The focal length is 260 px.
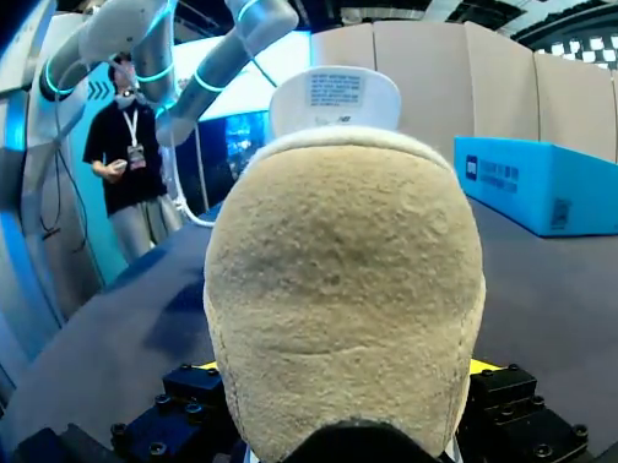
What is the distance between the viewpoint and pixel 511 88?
1.274 metres

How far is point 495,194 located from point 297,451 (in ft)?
1.663

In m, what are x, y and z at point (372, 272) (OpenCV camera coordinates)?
(0.012, 0.008, 0.050)

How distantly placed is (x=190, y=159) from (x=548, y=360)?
208.4cm

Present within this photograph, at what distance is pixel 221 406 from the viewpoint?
0.225ft

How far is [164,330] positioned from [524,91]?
2.402 meters

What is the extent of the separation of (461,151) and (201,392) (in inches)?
25.67

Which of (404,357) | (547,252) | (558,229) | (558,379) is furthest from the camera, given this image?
(558,229)

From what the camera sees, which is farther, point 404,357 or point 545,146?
point 545,146

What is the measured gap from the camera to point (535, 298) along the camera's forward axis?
0.153 m

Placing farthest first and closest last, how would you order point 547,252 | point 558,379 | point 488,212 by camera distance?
point 488,212
point 547,252
point 558,379

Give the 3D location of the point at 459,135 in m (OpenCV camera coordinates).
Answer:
(0.994, -0.699, 1.473)

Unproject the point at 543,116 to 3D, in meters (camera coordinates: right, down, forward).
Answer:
(1.844, -1.049, 1.303)

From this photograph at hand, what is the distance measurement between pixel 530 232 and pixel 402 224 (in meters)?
0.393

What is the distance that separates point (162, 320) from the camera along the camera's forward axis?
0.204 meters

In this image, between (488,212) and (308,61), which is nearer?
(488,212)

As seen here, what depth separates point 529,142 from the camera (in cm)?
27.0

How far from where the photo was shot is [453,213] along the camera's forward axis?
51mm

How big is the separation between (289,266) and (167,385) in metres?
0.067

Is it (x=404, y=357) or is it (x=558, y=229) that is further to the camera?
(x=558, y=229)

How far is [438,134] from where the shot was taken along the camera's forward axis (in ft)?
5.028

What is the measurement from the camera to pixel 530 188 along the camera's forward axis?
11.08 inches

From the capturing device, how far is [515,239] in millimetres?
268
